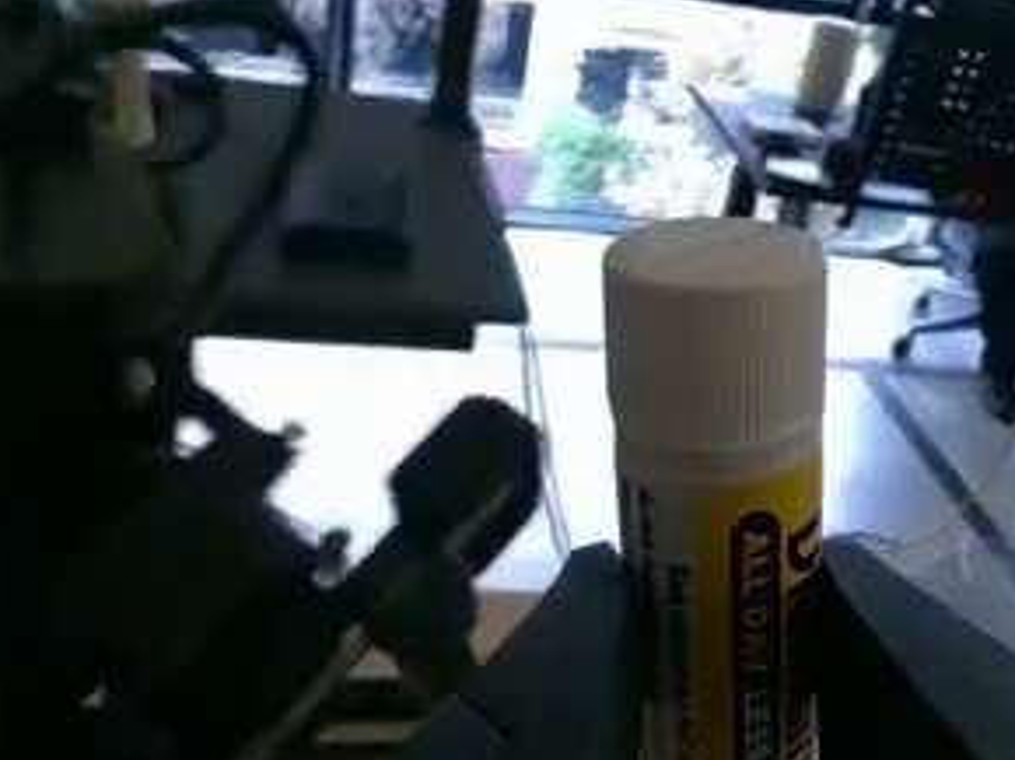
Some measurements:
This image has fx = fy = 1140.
The white cap at pixel [712, 278] is roughly 1.7 centimetres across.
The white cap at pixel [712, 278] has a depth from the camera of 8.7 centimetres.
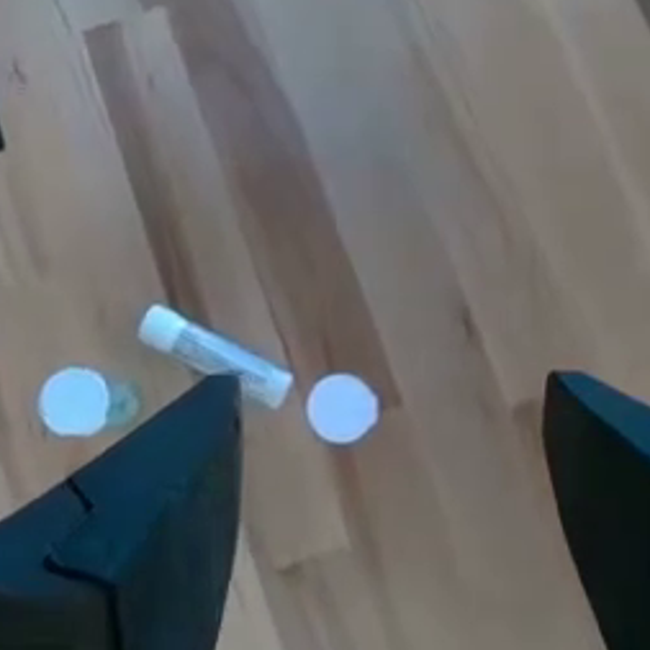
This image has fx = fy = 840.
The white cap at pixel [342, 404] has a depth from the camera of 32.3 centimetres.
